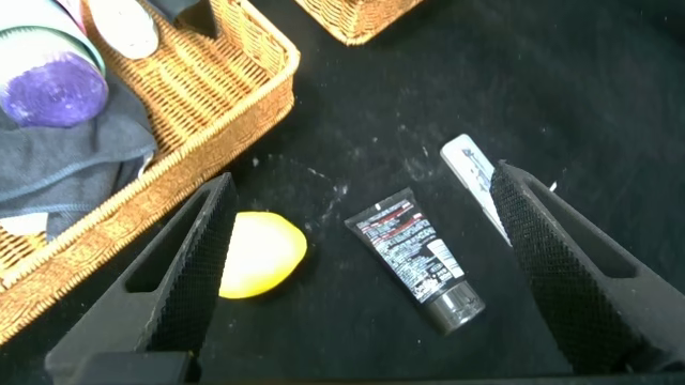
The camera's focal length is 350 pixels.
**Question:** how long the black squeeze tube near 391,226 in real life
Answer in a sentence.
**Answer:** Taking its longest dimension, the black squeeze tube near 391,226 measures about 5.1 in.

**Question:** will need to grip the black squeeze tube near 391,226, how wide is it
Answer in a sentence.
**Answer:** Edge to edge, the black squeeze tube near 391,226 spans 2.0 in.

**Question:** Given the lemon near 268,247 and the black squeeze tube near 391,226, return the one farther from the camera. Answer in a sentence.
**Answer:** Depth comparison of the lemon near 268,247 and the black squeeze tube near 391,226: the farther is the black squeeze tube.

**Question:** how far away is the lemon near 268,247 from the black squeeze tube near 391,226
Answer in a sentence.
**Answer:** The distance of the black squeeze tube near 391,226 from the lemon near 268,247 is about 4.7 in.

